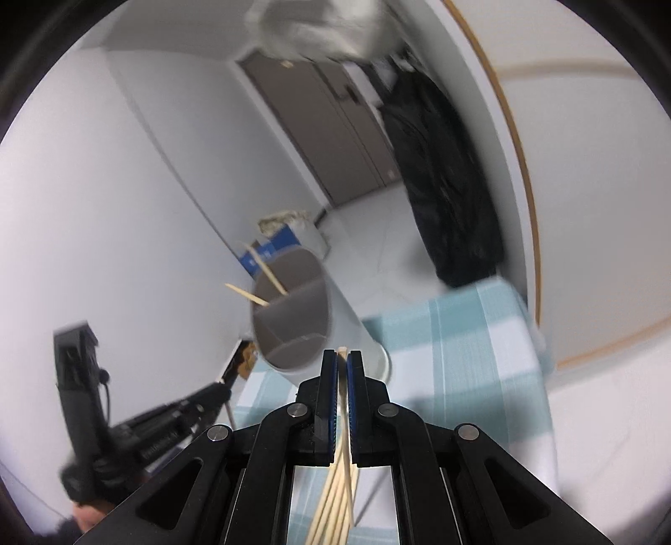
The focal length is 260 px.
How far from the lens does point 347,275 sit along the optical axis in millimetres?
1466

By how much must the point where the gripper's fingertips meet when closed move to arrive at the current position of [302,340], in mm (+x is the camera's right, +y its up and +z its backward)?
(-42, -13, -125)

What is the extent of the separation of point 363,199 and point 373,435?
261.8cm

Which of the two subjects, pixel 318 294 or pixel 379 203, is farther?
pixel 379 203

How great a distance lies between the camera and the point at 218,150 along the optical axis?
1492mm

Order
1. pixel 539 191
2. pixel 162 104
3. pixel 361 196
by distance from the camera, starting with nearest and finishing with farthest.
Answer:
1. pixel 539 191
2. pixel 162 104
3. pixel 361 196

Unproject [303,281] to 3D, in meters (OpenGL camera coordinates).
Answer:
(-0.046, 0.010, -0.295)

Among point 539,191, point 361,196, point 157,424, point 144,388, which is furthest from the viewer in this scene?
point 361,196

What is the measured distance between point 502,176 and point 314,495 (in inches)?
17.27

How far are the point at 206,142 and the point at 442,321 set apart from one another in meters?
1.863

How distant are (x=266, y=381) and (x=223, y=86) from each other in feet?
8.262

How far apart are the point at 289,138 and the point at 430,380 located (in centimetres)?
262.2

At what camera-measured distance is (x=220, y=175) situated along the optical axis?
1482 mm

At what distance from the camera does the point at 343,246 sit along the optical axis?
1818mm

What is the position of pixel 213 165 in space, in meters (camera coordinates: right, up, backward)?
(-0.875, 0.844, -1.438)

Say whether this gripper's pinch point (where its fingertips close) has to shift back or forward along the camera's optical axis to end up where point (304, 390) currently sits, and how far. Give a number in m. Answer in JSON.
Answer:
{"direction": "back", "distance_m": 0.035}

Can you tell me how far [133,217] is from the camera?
90.4 cm

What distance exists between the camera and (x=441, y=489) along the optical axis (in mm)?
45

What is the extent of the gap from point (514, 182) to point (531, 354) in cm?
18.9

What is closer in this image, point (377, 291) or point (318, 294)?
point (318, 294)

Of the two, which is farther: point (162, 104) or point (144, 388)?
point (162, 104)

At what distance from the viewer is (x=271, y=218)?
1634 mm

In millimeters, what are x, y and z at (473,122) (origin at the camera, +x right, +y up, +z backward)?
(181, 234, -270)

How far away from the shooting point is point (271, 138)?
2115 mm

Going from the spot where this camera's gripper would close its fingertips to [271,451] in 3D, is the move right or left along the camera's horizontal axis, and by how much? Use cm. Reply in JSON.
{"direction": "left", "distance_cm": 2.1}

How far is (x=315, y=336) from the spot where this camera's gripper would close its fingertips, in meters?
0.120

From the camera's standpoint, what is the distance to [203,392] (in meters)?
0.185
